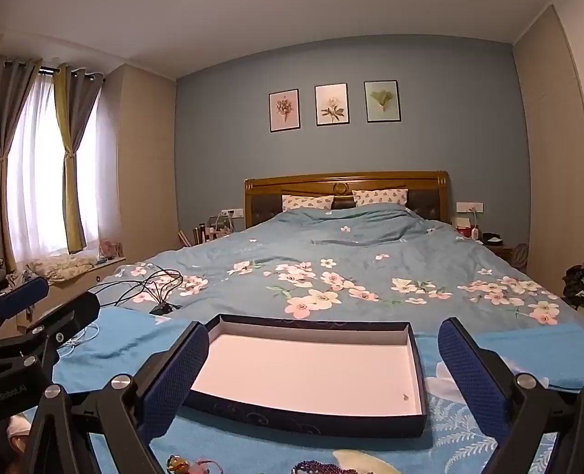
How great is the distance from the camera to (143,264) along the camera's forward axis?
4.152ft

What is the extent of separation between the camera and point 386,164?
224.8 cm

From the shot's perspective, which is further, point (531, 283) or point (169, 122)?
point (169, 122)

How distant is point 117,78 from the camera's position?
2.085 m

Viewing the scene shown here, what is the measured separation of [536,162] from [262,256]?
236.0cm

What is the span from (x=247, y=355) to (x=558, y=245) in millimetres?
2299

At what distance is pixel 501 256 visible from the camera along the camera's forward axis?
1852mm

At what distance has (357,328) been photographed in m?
0.377

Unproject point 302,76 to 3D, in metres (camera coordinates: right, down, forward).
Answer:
(0.065, -1.520, 2.349)

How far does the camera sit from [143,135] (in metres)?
2.448

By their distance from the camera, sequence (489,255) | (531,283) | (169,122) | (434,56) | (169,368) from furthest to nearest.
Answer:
(169,122) > (434,56) > (489,255) > (531,283) > (169,368)

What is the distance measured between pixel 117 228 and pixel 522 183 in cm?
374.0

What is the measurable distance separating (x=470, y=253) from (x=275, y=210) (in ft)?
5.632

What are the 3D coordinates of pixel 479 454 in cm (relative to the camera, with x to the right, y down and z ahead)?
(15.3, 18.6, 14.3)

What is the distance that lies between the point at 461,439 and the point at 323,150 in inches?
95.77

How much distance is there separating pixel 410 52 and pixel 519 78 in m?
1.095

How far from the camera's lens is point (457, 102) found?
194.1cm

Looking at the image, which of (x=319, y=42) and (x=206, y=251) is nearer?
(x=206, y=251)

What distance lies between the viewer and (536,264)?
5.763 feet

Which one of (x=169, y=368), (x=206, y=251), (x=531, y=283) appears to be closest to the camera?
(x=169, y=368)

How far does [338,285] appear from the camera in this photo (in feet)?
2.684

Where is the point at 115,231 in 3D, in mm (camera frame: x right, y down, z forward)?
(-1687, -66, 2301)

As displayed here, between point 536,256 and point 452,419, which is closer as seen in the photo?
point 452,419
